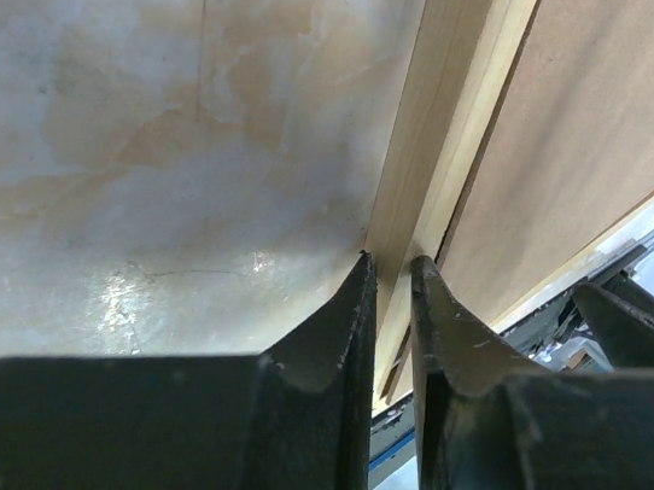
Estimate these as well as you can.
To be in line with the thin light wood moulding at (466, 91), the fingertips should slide 0.015 m right.
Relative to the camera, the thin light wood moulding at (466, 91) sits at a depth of 0.111 m.
